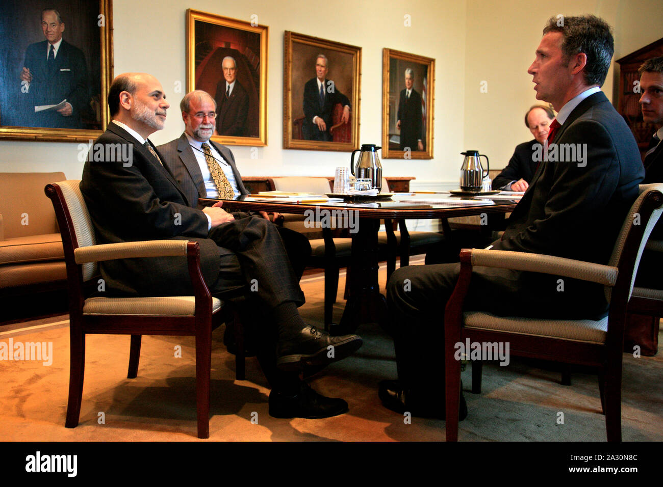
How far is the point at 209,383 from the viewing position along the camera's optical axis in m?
2.11

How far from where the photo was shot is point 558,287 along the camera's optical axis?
1858mm

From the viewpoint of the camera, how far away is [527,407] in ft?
8.01

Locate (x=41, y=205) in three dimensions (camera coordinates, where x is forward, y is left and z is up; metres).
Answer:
(4.48, 2.32, 0.30)

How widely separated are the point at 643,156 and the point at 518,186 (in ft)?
9.36

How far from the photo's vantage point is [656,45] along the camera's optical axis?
5.70m

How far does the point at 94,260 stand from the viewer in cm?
212

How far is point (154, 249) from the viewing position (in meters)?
2.05

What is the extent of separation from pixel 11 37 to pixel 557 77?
411cm

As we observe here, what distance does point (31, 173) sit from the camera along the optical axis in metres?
4.49

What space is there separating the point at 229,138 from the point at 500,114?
160 inches

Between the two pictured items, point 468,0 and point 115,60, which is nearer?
point 115,60

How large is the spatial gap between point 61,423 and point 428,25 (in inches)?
273

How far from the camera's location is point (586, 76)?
6.66ft

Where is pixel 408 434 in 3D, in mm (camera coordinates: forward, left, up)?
(2127, -291, -727)

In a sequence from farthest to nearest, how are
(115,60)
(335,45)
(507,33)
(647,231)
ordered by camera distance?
1. (507,33)
2. (335,45)
3. (115,60)
4. (647,231)

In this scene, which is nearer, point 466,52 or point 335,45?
point 335,45

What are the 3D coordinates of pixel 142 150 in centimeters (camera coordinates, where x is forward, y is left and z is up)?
(239, 81, 40)

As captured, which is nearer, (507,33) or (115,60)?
(115,60)

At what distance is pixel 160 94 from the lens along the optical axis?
8.66 ft

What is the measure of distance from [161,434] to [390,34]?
6.17 metres

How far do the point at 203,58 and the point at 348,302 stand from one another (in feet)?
11.0

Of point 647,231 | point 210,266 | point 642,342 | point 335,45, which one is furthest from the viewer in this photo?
point 335,45
